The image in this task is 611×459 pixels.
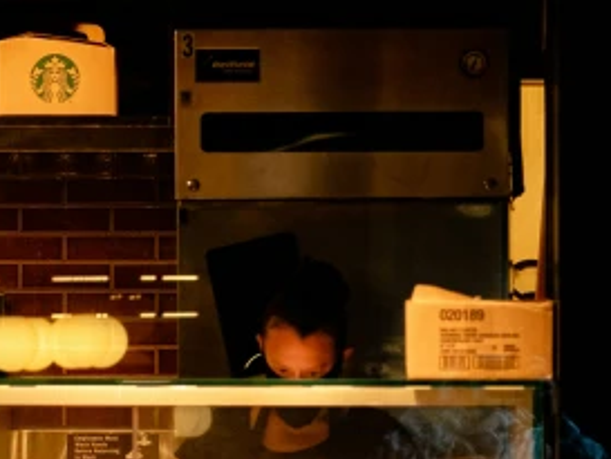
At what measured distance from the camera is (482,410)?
3193mm

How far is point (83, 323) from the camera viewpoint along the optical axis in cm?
397

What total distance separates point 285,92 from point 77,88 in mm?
780

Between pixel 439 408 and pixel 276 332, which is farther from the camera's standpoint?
pixel 276 332

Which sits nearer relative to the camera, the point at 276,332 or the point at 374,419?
the point at 374,419

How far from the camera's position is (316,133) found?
3983 millimetres

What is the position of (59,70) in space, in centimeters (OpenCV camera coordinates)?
(-80, -52, 435)

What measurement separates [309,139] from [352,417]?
3.23 feet

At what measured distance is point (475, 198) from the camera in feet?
13.1

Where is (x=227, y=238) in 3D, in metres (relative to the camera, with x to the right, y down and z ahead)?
(-0.27, 0.03, 4.51)

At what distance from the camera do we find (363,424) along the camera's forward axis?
3363mm

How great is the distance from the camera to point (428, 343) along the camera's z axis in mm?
3126

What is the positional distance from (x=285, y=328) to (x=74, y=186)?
88.5 inches

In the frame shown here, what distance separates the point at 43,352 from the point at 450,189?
50.9 inches

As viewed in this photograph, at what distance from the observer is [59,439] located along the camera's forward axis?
410cm

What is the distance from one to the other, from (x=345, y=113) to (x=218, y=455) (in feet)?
3.56

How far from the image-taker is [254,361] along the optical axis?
14.4 feet

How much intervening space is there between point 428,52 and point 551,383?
1.35 metres

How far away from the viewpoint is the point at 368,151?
398 centimetres

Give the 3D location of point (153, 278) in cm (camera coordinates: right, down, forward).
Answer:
(-68, 22, 595)
